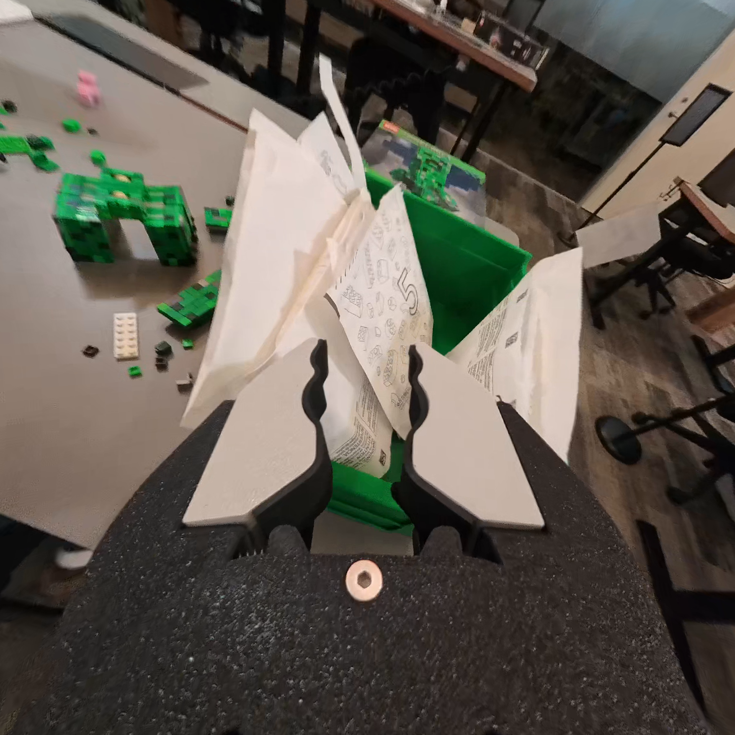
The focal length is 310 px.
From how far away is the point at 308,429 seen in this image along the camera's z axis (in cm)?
8.2

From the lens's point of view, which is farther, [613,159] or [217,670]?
[613,159]

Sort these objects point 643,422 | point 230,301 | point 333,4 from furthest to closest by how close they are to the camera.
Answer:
point 643,422, point 333,4, point 230,301

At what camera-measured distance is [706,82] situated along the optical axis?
2531 millimetres

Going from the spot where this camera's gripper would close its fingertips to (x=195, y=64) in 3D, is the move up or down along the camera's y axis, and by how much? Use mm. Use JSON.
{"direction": "up", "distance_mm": 591}

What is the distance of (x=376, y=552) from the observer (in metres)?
0.25

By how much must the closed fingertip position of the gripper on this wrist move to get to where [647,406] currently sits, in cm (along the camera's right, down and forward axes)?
(160.7, 23.3, 162.9)

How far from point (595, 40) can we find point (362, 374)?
407.3 centimetres

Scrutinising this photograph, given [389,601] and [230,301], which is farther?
[230,301]

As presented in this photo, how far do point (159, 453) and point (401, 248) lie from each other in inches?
9.42

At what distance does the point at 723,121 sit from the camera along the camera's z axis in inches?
104.95

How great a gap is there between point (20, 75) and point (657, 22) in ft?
13.41

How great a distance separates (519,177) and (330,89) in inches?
151.70

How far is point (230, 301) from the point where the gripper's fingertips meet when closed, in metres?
0.07

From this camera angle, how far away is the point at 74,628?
1.85 inches

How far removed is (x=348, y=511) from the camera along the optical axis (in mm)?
226

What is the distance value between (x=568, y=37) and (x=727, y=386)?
3.06 m

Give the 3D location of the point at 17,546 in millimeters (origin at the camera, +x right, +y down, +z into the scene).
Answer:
(-394, 202, 348)

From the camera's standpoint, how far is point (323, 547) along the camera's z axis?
0.24 m

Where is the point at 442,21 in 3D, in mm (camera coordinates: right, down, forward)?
(327, -1504, 1341)

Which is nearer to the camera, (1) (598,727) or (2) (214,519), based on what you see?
(1) (598,727)

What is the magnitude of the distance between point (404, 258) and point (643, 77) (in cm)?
410.5

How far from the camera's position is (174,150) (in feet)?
1.46

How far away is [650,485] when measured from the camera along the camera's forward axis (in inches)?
56.11

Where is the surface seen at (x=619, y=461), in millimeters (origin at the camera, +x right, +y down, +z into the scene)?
(1182, 441, 1446)

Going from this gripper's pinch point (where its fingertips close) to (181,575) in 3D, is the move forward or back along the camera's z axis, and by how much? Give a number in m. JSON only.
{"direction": "back", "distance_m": 0.090}

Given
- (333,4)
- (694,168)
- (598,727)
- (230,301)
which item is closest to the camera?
(598,727)
